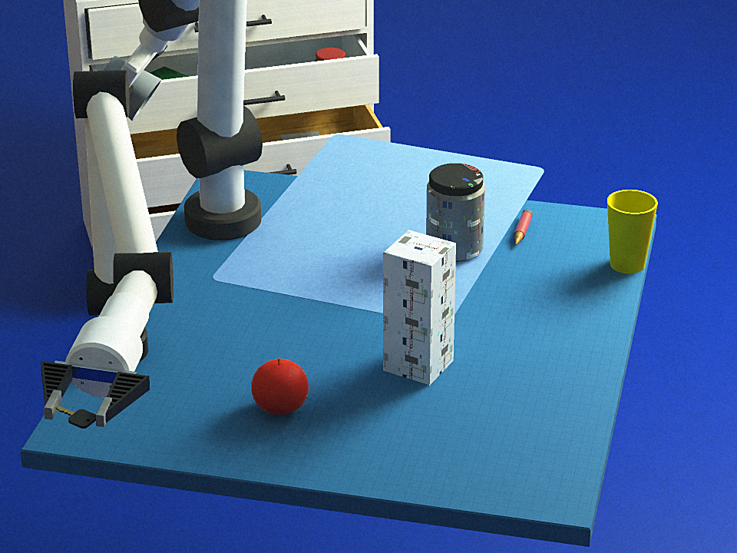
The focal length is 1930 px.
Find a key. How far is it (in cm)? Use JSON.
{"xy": [79, 417], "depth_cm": 209.6}
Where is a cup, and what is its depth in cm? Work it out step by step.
Location: (629, 229)
Edge pixels: (632, 190), (632, 273)
Size in pixels = 273 - 190 = 83 px
Physical size ≈ 12.3 cm
Depth = focal length * physical size / size in pixels = 1930 * 12.3 / 83 = 286.0 cm
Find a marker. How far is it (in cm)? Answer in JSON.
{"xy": [523, 225], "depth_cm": 294.8}
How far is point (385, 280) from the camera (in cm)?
256.1
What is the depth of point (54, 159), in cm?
474.9
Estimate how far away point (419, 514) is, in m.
2.391
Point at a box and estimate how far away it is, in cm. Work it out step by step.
Location: (418, 306)
Edge pixels: (416, 380), (420, 233)
Size in pixels = sqrt((420 - 416)^2 + (380 - 233)^2) = 147 px
Physical size ≈ 20.1 cm
Depth = focal length * physical size / size in pixels = 1930 * 20.1 / 147 = 263.9 cm
